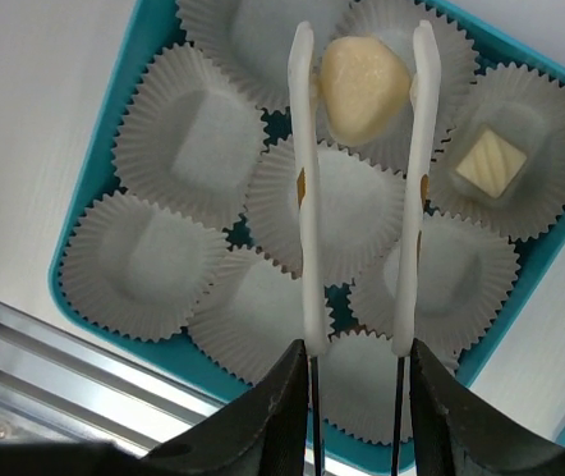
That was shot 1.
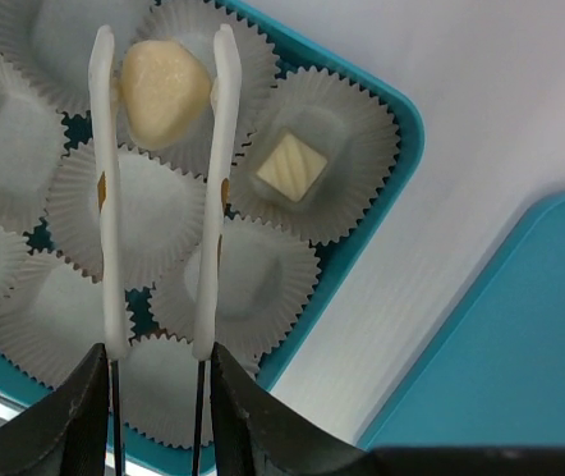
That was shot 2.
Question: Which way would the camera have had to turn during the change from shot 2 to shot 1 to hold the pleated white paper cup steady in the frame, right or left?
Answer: Right.

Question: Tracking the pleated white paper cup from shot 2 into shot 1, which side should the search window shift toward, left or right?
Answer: Right.

